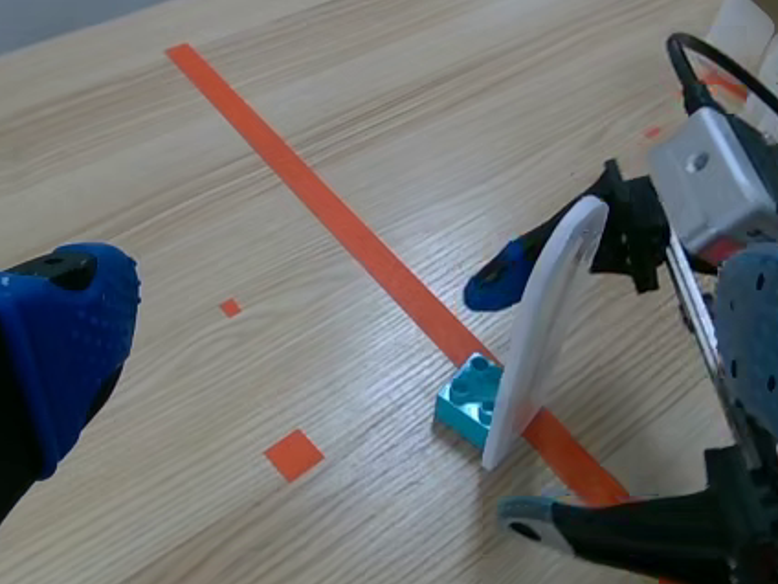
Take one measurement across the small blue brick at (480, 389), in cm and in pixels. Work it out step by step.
Real size ≈ 3.6 cm
Opposite edges: (454, 431), (496, 366)
Size in the image = √((496 − 454)² + (431 − 366)²) = 77 px
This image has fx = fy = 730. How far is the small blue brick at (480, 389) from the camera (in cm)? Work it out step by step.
Distance from the camera = focal length × real size / size in the image = 730 × 3.6 / 77 = 34.1 cm
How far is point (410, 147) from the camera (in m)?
0.466
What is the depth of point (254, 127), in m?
0.474
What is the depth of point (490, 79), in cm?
51.7
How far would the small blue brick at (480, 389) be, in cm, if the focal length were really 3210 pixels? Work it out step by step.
Distance from the camera = focal length × real size / size in the image = 3210 × 3.6 / 77 = 150.1 cm
